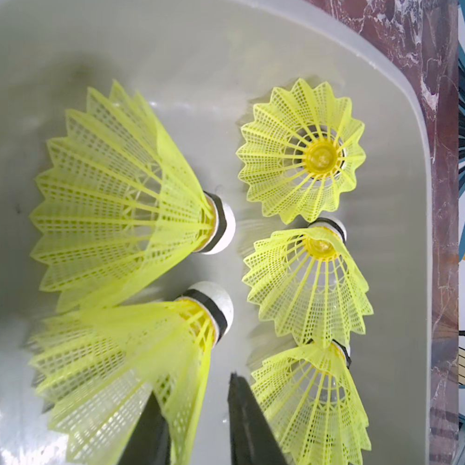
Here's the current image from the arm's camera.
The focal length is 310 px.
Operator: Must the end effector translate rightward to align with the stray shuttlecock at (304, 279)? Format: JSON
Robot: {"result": true}
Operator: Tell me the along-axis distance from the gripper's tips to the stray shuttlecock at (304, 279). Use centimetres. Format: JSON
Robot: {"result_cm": 8.1}
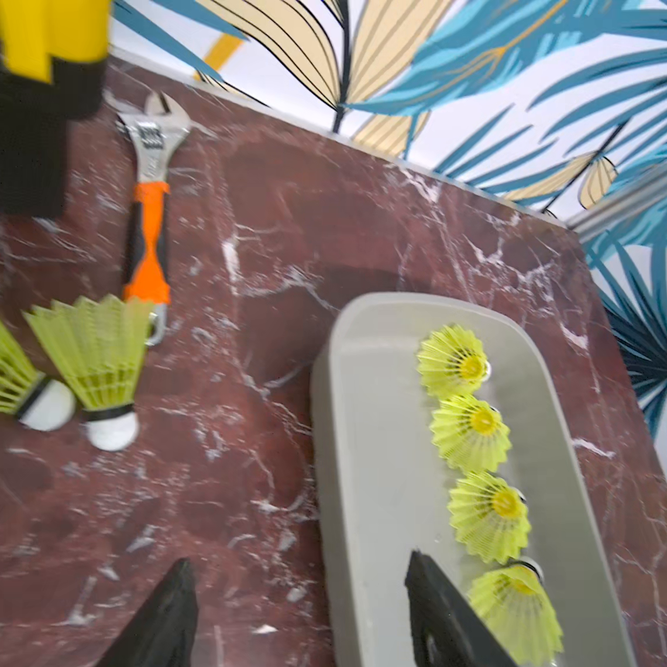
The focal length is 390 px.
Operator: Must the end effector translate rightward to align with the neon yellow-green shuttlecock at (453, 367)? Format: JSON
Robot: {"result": true}
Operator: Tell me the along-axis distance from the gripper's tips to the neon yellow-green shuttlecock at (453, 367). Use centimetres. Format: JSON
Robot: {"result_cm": 26.2}
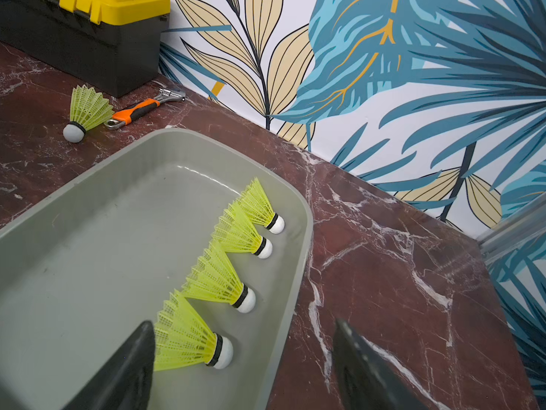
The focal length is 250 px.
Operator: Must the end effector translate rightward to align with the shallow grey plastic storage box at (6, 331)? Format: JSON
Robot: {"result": false}
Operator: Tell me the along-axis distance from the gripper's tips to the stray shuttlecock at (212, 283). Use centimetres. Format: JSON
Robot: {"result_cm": 13.0}
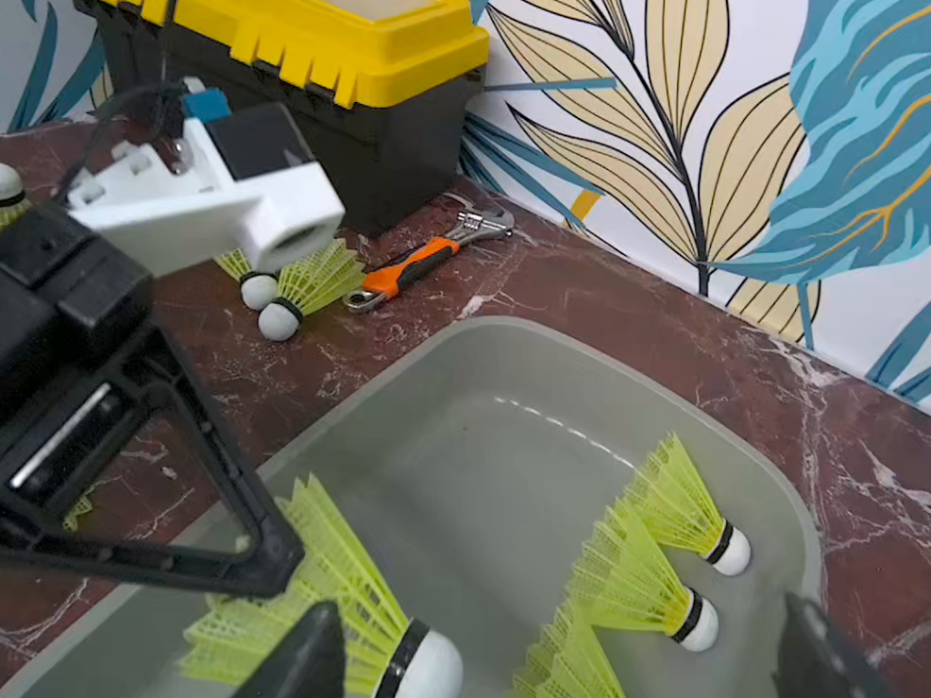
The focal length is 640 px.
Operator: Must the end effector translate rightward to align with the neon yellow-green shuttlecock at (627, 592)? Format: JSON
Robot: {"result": true}
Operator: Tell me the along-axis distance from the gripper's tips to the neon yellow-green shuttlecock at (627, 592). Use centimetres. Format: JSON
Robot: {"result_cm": 15.7}
